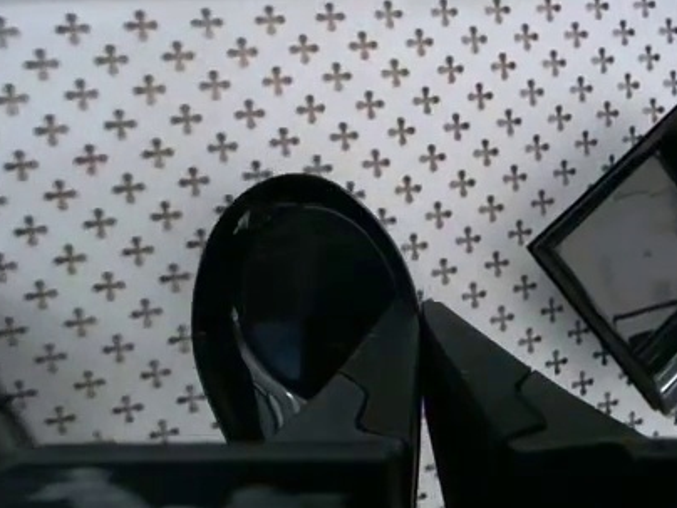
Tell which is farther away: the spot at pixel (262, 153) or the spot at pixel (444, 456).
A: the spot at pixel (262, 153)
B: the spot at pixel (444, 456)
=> A
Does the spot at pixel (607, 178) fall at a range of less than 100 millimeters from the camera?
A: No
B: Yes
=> A
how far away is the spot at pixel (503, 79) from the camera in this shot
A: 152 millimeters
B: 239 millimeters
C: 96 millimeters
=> A
